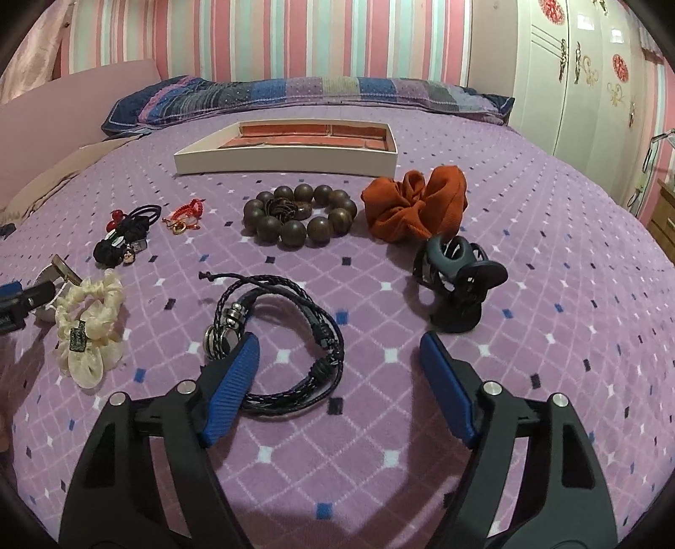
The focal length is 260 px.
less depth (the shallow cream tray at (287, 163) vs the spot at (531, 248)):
The spot at (531, 248).
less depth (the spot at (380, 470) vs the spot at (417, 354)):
The spot at (380, 470).
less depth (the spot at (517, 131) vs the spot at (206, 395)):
The spot at (206, 395).
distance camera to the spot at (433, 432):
92 mm.
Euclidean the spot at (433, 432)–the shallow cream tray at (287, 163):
320 mm.
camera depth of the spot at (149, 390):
98 mm.
